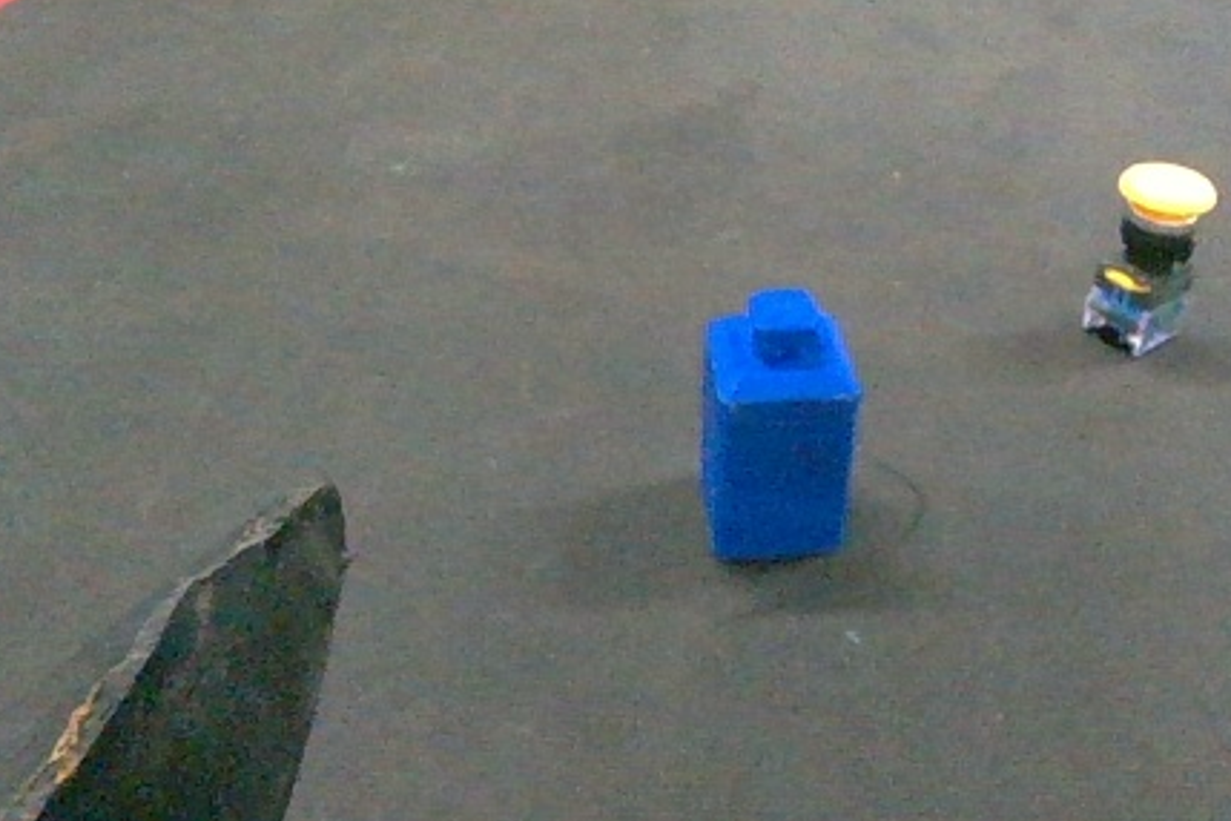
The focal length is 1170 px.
need width of the blue bin at 781,409
A rough figure will do. -> Side to side, the width of the blue bin at 781,409 is about 0.05 metres.
How long is the blue bin at 781,409 from one end to the other? A rough figure will do. -> The span of the blue bin at 781,409 along its longest direction is 0.10 metres.
How far into the scene is the blue bin at 781,409, counting from the camera? A rough figure will do. -> Looking through the camera, the blue bin at 781,409 is about 0.37 metres away.
